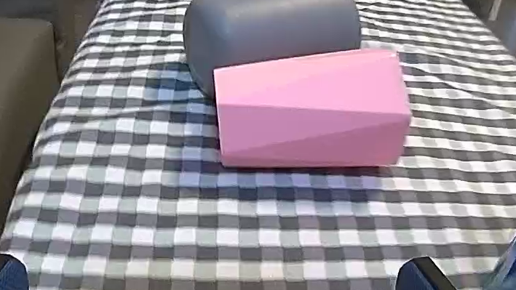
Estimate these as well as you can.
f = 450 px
Would the left arm have the shorter reach to the pink block at column 338, row 108, if arms stood at the photo's left and right edges?
No.
Which way should the gripper drift, left or right, to bump into the pink block at column 338, row 108?
Right.
